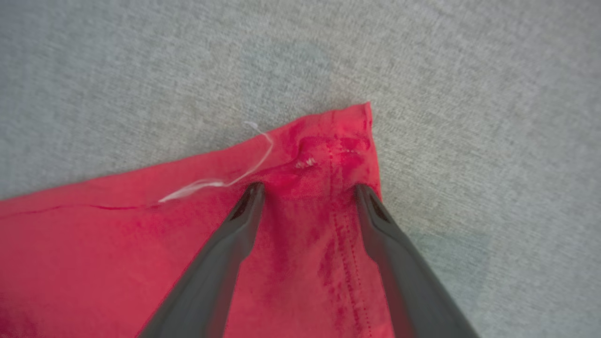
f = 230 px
1. Depth reading at pixel (377, 77)?
1. 0.05 metres
2. 0.08 metres
3. 0.13 metres
4. 0.23 metres
2.
2. Estimate the camera's range to pixel (365, 148).
1. 0.05 metres
2. 0.08 metres
2.
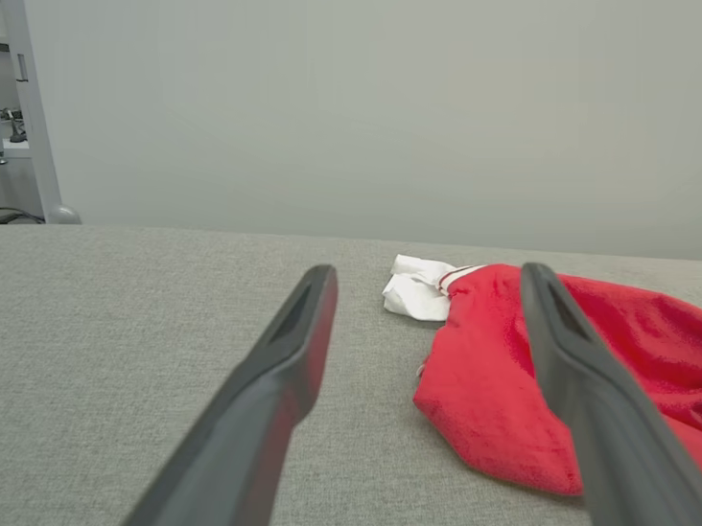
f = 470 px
3. Depth reading at pixel (265, 26)?
1. 0.85 metres
2. 0.41 metres
3. 1.21 metres
4. 0.59 metres
4.
4. Estimate the camera's range to pixel (351, 364).
1. 0.57 metres
2. 0.31 metres
2.
